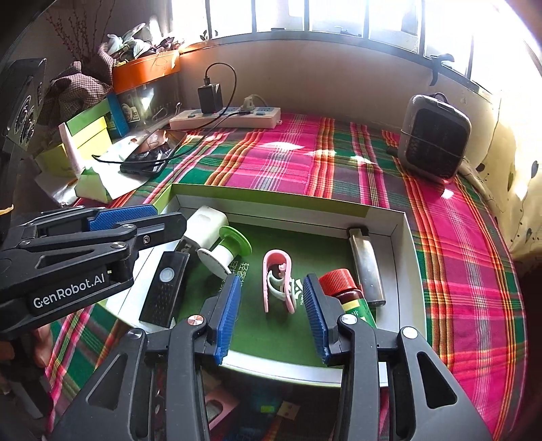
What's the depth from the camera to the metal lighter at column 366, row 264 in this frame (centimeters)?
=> 16.2 centimeters
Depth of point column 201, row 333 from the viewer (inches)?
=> 2.9 inches
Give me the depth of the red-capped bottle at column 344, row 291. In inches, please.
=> 5.0 inches
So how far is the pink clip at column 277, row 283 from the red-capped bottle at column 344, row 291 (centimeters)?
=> 4.9 centimeters
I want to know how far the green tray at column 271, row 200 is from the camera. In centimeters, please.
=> 19.5 centimeters
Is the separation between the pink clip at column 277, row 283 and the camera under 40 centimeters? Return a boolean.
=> True
